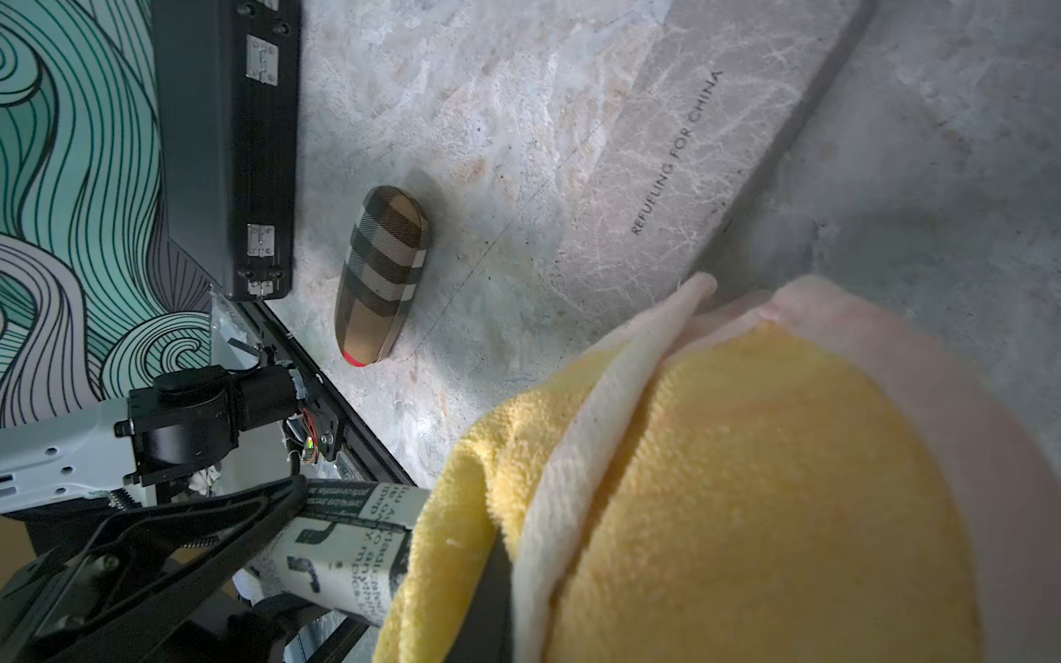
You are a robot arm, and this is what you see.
### Can I get the width of the tan plaid oval case (mm)? Leave out the unit.
63

### Can you estimate how far the black hard box near (230,144) is from the tan plaid oval case near (381,275) (mm)? Leave out the unit.
234

### Which one is farther, camera-wise: the black hard box or the tan plaid oval case?
black hard box

### The tan plaid oval case — real length (mm)? Leave out the unit.
158

